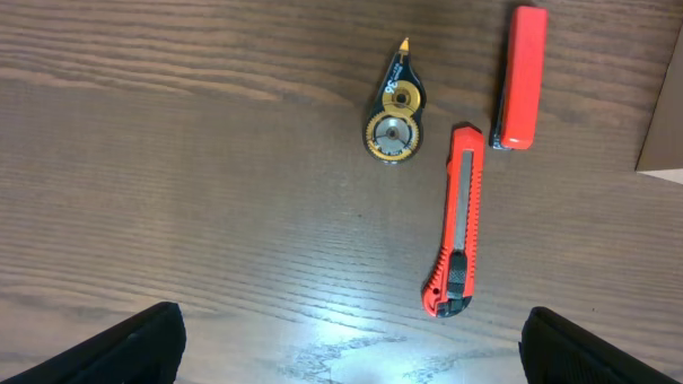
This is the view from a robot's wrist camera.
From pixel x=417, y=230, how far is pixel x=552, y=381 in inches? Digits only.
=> 8.4
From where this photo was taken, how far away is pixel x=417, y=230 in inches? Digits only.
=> 11.5
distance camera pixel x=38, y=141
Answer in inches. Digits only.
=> 12.9
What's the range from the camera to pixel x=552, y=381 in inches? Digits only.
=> 3.2
